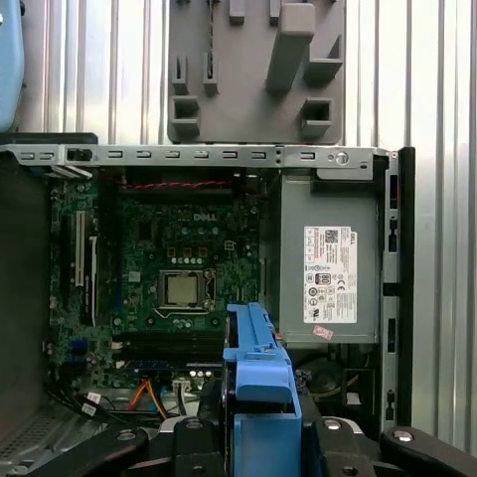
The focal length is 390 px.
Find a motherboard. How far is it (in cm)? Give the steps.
Location: (150, 263)
Edge pixels: (51, 279), (258, 286)
Span in the image = sqrt((258 - 51)**2 + (286 - 279)**2) = 207 px
Physical span ~ 24.2 cm
Depth = focal length * physical span / span in the image = 390 * 24.2 / 207 = 45.6 cm
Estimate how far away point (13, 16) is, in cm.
43.4
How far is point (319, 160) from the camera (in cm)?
30.3
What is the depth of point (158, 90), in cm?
47.2
